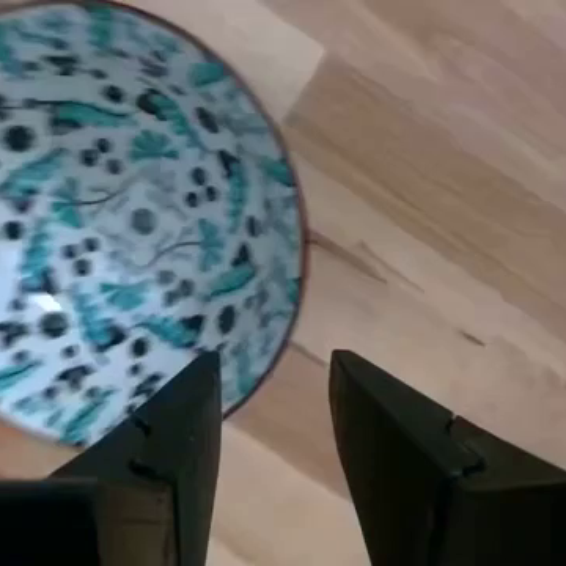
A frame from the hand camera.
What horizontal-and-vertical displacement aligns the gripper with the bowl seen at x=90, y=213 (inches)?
left 2.4, up 0.6
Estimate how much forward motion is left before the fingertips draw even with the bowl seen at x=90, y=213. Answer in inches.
3.2
